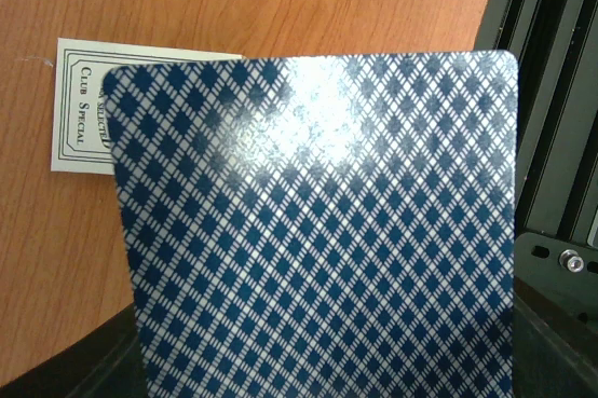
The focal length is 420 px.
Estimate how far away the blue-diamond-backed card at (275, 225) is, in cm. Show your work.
True size ≈ 6.1 cm
Endpoints: (124, 227), (512, 224)
Apparent size = √((512 - 124)² + (227 - 224)²) = 388 px
Depth = focal length · true size / apparent size = 420 · 6.1 / 388 = 6.6 cm
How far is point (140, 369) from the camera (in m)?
0.065
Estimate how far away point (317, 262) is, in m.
0.066
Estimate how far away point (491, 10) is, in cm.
24.0
